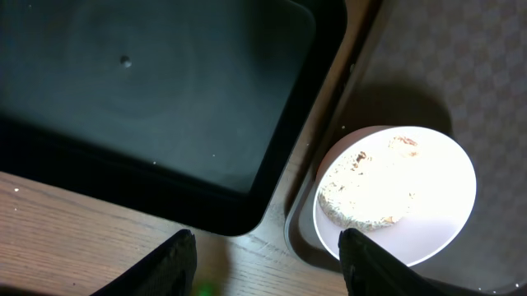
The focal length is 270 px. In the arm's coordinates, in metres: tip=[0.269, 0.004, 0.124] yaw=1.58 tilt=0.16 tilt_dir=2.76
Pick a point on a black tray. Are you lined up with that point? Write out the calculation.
Black tray: pixel (161, 135)
Spot straight below the gripper: (254, 140)
Offset right in the picture ~ -0.076 m
Offset up in the picture ~ 0.005 m
Picture right, in the arm's axes = (cos(yaw), sin(yaw)) = (cos(1.58), sin(1.58)) = (-0.009, 1.000)
Picture up, in the arm's axes = (-sin(yaw), cos(yaw)) = (-1.000, -0.009)
Move = offset right * picture right + offset up * picture up = -0.076 * (-0.009, 1.000) + 0.005 * (-1.000, -0.009) = (-0.004, -0.076) m
Goal = tip + move = (0.269, 0.004) + (-0.004, -0.076) = (0.265, -0.072) m
Distance to move = sqrt((-0.004)**2 + (-0.076)**2) = 0.076 m
Lined up (within 0.02 m)? 0.076 >= 0.02, so no
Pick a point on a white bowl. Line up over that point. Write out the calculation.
White bowl: pixel (416, 238)
Spot straight below the gripper: (254, 140)
Offset right in the picture ~ 0.137 m
Offset up in the picture ~ -0.079 m
Picture right, in the arm's axes = (cos(yaw), sin(yaw)) = (cos(1.58), sin(1.58)) = (-0.009, 1.000)
Picture up, in the arm's axes = (-sin(yaw), cos(yaw)) = (-1.000, -0.009)
Move = offset right * picture right + offset up * picture up = 0.137 * (-0.009, 1.000) + (-0.079) * (-1.000, -0.009) = (0.078, 0.138) m
Goal = tip + move = (0.269, 0.004) + (0.078, 0.138) = (0.347, 0.142) m
Distance to move = sqrt(0.078**2 + 0.138**2) = 0.159 m
Lined up before the move (within 0.02 m)? 0.159 >= 0.02, so no
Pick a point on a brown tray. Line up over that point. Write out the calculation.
Brown tray: pixel (396, 94)
Spot straight below the gripper: (254, 140)
Offset right in the picture ~ 0.115 m
Offset up in the picture ~ 0.038 m
Picture right, in the arm's axes = (cos(yaw), sin(yaw)) = (cos(1.58), sin(1.58)) = (-0.009, 1.000)
Picture up, in the arm's axes = (-sin(yaw), cos(yaw)) = (-1.000, -0.009)
Move = offset right * picture right + offset up * picture up = 0.115 * (-0.009, 1.000) + 0.038 * (-1.000, -0.009) = (-0.039, 0.115) m
Goal = tip + move = (0.269, 0.004) + (-0.039, 0.115) = (0.230, 0.119) m
Distance to move = sqrt((-0.039)**2 + 0.115**2) = 0.121 m
Lined up before the move (within 0.02 m)? 0.121 >= 0.02, so no
